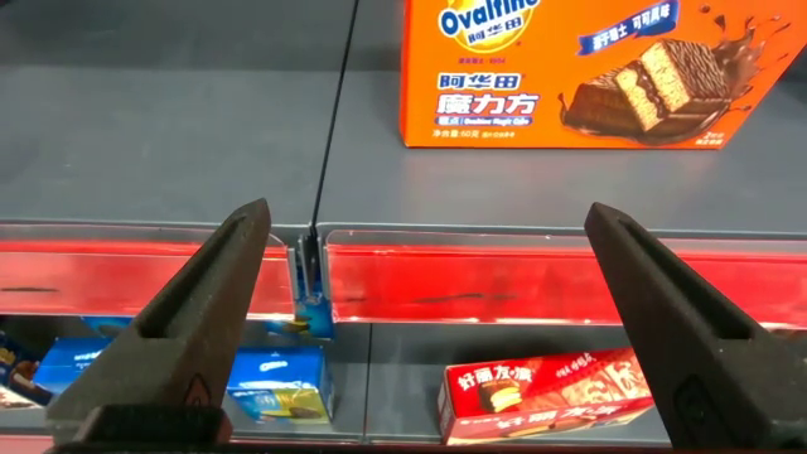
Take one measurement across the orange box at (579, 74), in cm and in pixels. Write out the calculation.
True span ≈ 18.7 cm
Edge pixels: (402, 74), (781, 74)
Span in pixels = 781 − 402 = 379 px
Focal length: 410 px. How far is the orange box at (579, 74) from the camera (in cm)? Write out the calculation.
Depth = focal length × true span ÷ span in pixels = 410 × 18.7 ÷ 379 = 20.2 cm
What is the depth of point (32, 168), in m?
0.221
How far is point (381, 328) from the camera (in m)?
0.603
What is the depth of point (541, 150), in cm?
23.5
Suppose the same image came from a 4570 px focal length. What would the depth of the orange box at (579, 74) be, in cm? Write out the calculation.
Depth = focal length × true span ÷ span in pixels = 4570 × 18.7 ÷ 379 = 225.5 cm
